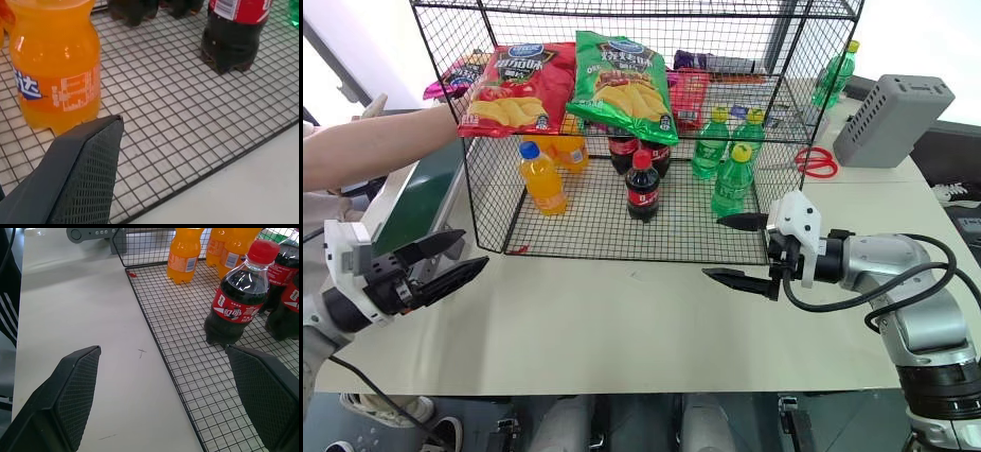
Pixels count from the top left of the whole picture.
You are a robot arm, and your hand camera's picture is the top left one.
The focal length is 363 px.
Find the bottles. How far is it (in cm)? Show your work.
Position in the image: (54, 33)
Endpoints: (12, 28), (90, 18)
Size in the image = sqrt((90 - 12)^2 + (28 - 18)^2) = 79 px
Real size ≈ 4.8 cm
Distance = focal length * real size / size in the image = 363 * 4.8 / 79 = 22.1 cm
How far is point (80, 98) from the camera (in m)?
0.262
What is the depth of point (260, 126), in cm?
33.3
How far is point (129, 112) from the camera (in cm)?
32.2
